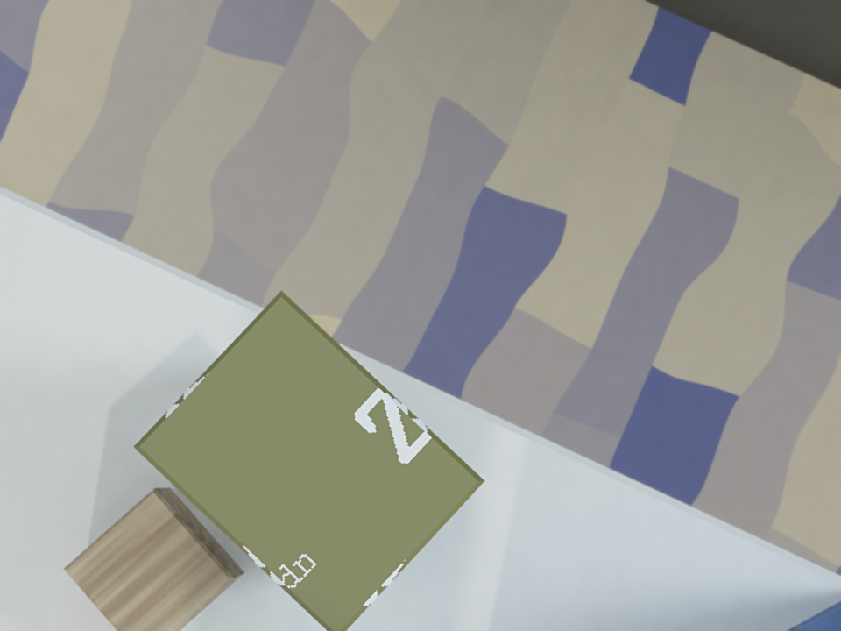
The cube at (154, 566) has a depth from the camera of 0.43 m.
Measured from the camera, the farther of the box at (309, 464) and the surface at (112, 584) is the surface at (112, 584).
Along the camera's viewing axis, the surface at (780, 68) is 1.24 m out.
